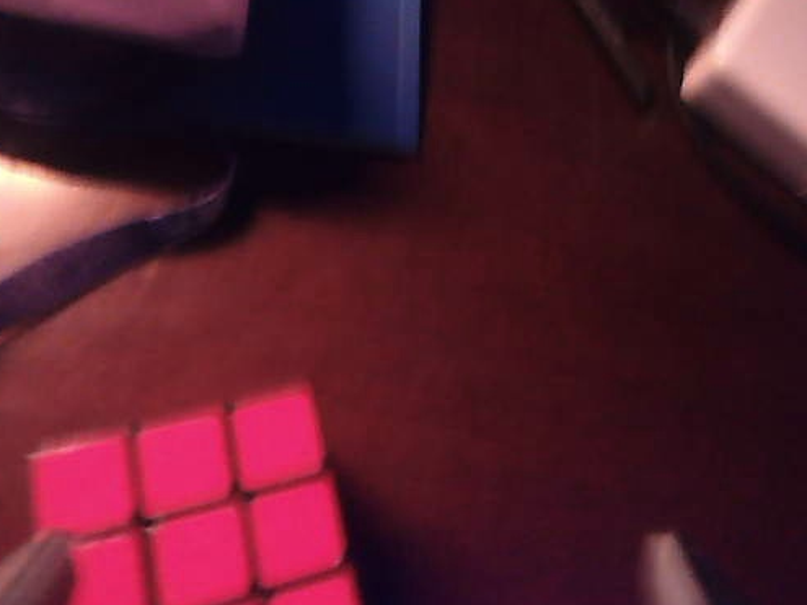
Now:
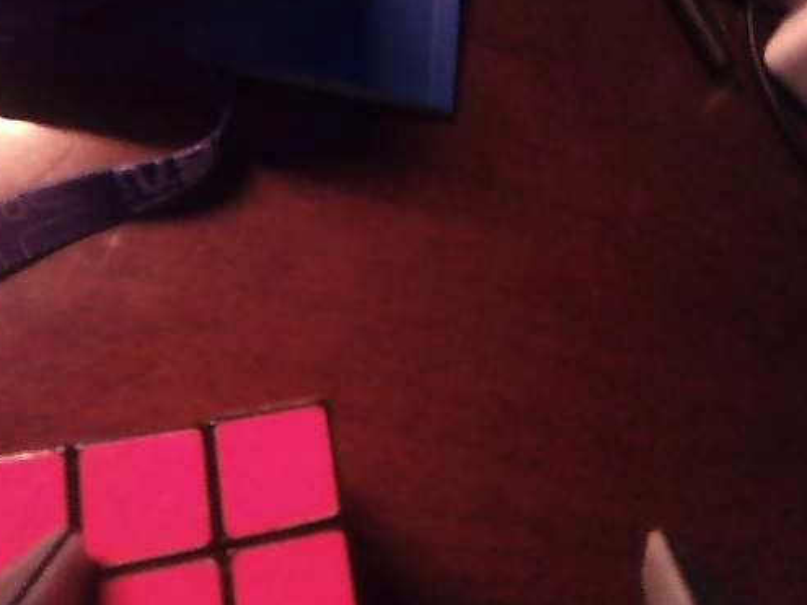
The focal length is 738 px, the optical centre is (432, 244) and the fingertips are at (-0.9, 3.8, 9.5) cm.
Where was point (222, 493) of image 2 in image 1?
[237, 459]
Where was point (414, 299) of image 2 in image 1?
[392, 307]
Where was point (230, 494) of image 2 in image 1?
[243, 460]
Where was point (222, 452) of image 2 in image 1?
[236, 430]
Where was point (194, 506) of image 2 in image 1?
[217, 469]
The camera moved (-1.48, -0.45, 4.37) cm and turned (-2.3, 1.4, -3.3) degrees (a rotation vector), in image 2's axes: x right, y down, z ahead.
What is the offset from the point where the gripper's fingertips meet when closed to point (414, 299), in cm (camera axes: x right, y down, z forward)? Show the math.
Match in image 1: (392, 307)
Lens distortion: small
With the camera's turn undone = (392, 307) rotated by (2.3, -1.4, 3.3) degrees = (371, 274)
Shift in x = 371 - 414 = -43 px
Pixels from centre = 371 - 432 = -61 px
Depth = (focal length · move right - pixels from centre · move ahead) / shift = (738 · (-1.48) - (-61) · 4.37) / (-43) = (-1092.24 - (-266.57)) / (-43) = -825.67 / (-43) = 19.2 cm
Right of the camera = (x - centre x) · depth / focal length = (414 - 432) · 19.2 / 738 = -0.5 cm
Down from the camera = (y - centre y) · depth / focal length = (299 - 244) · 19.2 / 738 = 1.4 cm
From the fingertips = (right, down, depth) - fingertips = (-0.5, 1.4, 19.2) - (-0.9, 3.8, 9.5) = (0.4, -2.4, 9.7) cm
Between the fingers? no
